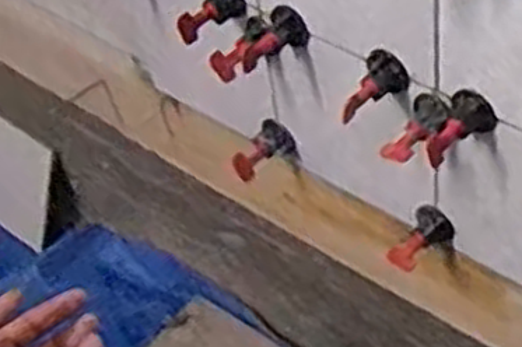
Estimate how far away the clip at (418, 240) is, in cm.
70.6
